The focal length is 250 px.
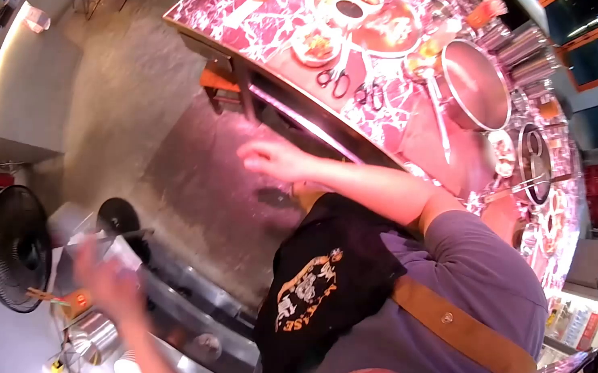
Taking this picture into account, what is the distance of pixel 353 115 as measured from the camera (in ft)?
2.249

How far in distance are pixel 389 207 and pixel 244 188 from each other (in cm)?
111.8

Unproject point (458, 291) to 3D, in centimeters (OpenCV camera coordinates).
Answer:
(14.1, 9.1, 17.0)

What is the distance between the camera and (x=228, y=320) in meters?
1.254

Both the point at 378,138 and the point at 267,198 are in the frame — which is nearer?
the point at 378,138

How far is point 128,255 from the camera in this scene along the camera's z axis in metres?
0.924

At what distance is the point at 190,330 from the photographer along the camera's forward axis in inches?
35.13

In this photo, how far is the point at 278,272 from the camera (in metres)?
0.509

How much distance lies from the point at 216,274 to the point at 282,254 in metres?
1.009

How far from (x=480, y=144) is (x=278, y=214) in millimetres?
1110

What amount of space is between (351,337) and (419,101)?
0.747 metres

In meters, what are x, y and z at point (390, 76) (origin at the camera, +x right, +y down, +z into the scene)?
(0.296, -0.358, 0.708)

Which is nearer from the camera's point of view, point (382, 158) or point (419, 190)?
point (419, 190)

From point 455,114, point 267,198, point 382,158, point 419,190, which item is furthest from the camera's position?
point 267,198

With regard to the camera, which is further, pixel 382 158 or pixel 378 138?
pixel 382 158

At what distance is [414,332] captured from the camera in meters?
0.169

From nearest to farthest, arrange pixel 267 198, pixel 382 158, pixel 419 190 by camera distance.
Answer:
pixel 419 190 < pixel 382 158 < pixel 267 198

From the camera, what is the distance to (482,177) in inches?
28.56

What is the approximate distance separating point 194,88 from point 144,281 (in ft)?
3.884

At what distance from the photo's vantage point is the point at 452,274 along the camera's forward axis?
0.616ft

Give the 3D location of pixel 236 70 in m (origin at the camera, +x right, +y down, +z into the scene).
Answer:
(-0.225, -0.420, 0.807)

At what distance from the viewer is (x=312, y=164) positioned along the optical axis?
431 millimetres

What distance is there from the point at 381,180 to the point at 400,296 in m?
0.237
